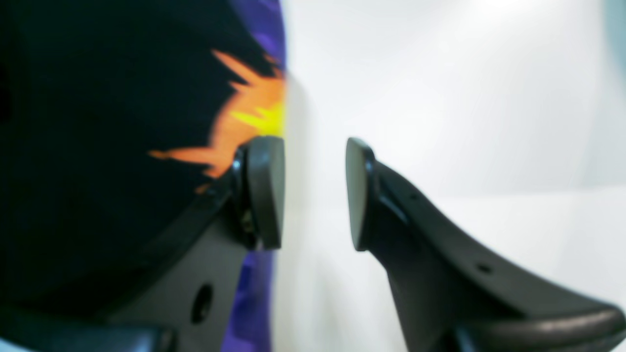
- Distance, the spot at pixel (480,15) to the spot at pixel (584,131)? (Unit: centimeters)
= 14.0
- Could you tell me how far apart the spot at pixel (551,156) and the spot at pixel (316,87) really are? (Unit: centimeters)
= 21.1
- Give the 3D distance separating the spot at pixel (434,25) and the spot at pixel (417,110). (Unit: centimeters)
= 8.2
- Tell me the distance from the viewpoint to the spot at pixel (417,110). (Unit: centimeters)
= 22.2
